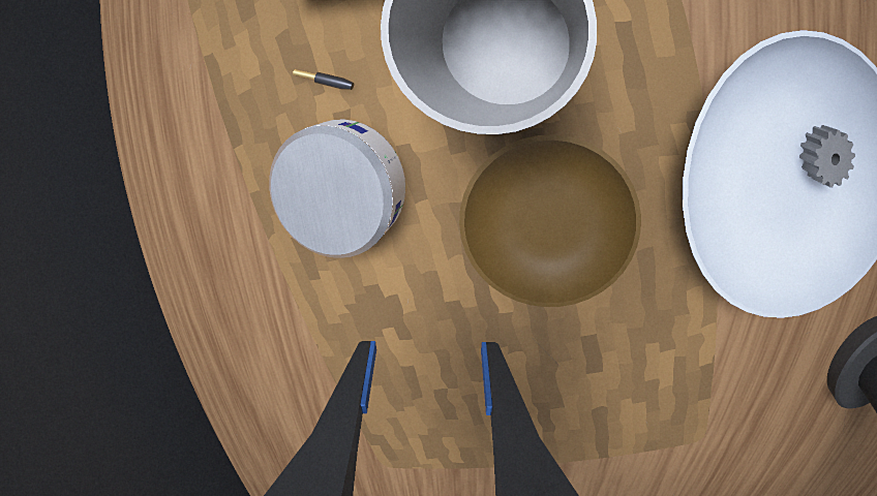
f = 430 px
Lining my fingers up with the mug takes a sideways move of 31 millimetres to the right.
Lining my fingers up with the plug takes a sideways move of 68 millimetres to the left.
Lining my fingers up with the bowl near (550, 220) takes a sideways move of 72 millimetres to the right.
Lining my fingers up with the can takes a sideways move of 57 millimetres to the left.
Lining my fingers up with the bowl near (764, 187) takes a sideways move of 208 millimetres to the right.
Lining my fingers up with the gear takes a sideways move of 235 millimetres to the right.
